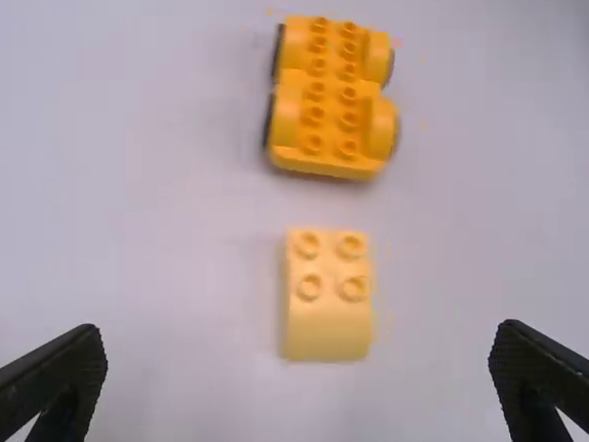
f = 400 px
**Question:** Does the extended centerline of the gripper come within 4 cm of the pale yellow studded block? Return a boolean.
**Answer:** True

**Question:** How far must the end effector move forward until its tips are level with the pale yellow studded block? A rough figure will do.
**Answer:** That'd be 4 cm.

